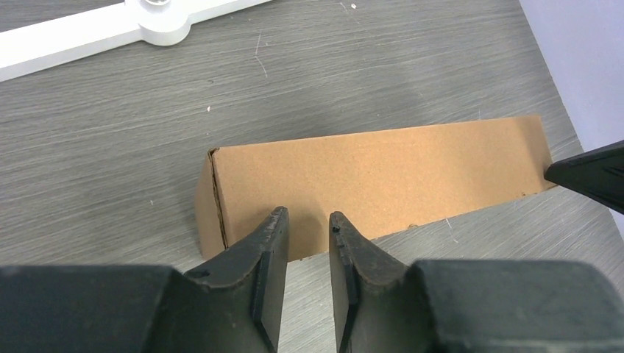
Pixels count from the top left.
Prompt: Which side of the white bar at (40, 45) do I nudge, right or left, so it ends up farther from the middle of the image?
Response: right

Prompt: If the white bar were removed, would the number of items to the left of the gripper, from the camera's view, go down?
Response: yes

